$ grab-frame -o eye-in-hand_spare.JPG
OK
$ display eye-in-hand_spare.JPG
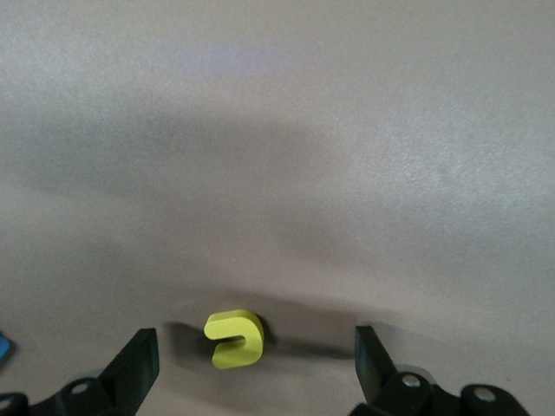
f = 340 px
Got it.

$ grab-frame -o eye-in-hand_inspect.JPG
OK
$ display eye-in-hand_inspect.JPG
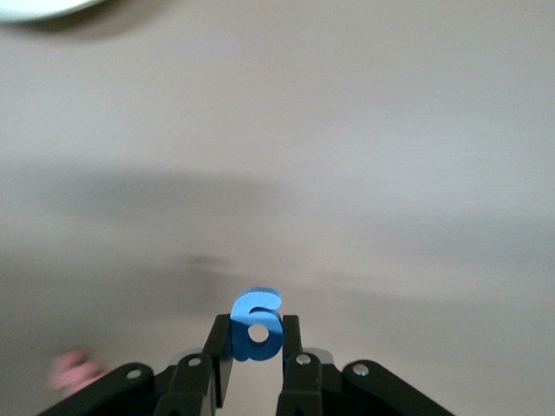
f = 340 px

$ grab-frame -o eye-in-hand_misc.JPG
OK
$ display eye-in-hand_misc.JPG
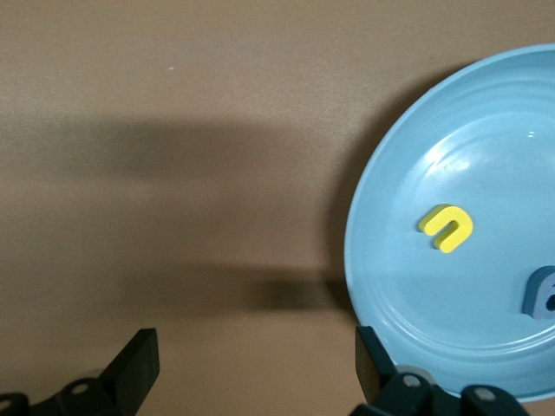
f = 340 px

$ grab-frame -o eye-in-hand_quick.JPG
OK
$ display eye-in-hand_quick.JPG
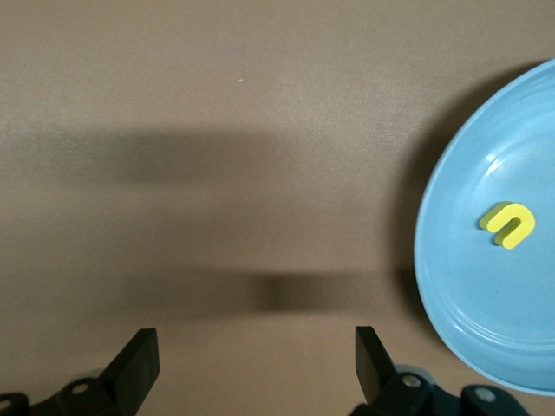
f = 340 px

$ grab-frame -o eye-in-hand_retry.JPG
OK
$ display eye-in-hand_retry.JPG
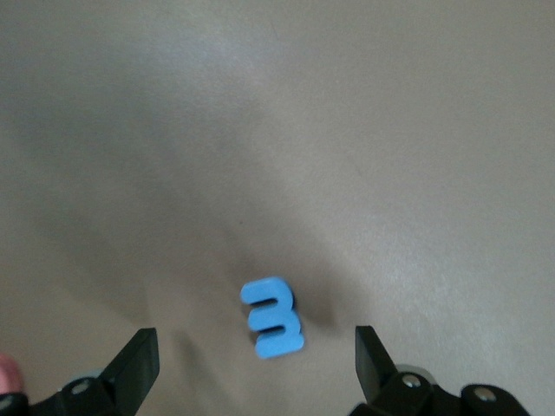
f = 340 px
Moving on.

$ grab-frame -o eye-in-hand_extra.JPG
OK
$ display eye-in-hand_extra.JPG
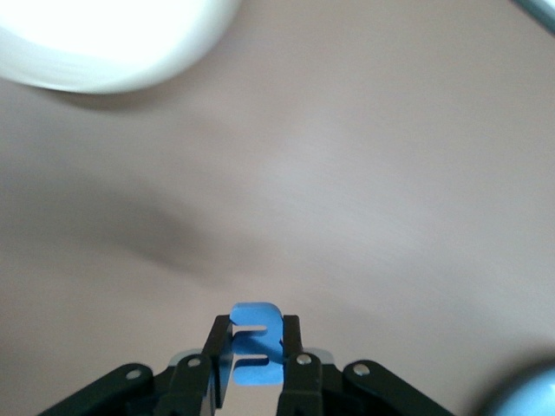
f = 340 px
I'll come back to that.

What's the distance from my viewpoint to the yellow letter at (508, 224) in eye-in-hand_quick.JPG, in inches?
7.7 in
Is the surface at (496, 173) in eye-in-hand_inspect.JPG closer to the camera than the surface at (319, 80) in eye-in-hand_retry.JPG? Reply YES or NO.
NO
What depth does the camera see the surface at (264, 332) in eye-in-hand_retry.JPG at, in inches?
6.7 in
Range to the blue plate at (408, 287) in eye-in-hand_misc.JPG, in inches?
7.9 in
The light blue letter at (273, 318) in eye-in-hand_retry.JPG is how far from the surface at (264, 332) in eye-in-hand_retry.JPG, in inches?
0.5 in
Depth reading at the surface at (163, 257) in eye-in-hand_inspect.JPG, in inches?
9.2 in
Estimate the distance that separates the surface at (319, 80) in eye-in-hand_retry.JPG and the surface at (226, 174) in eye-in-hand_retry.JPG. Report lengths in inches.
2.6 in
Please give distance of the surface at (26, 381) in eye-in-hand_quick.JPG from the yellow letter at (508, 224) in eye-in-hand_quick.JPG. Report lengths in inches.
12.6 in
